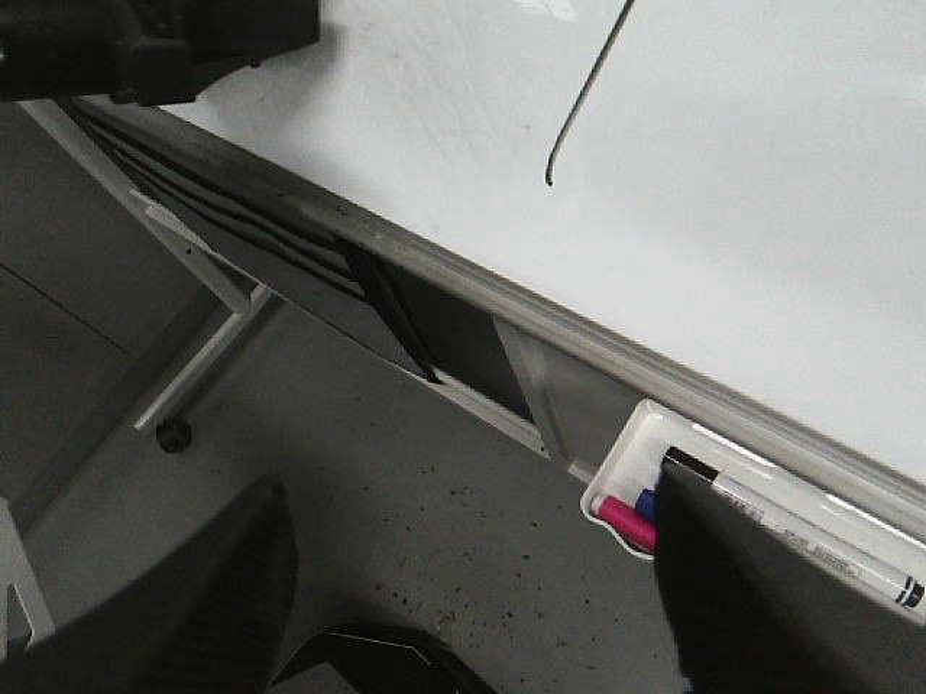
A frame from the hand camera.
gap between jaw tips and the marker near 844,560? Answer in m. No need to be exact.
=> My estimate: 0.34 m.
